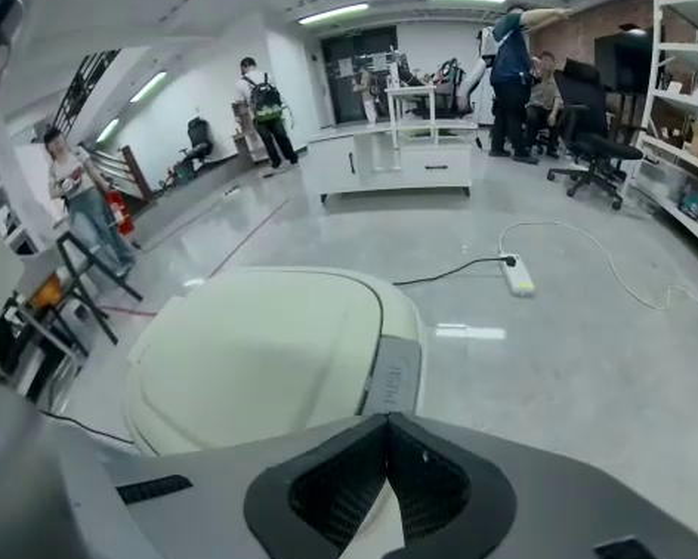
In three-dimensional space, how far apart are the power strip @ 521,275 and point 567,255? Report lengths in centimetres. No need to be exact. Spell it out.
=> Thirty-six centimetres
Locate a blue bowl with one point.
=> Not in this picture
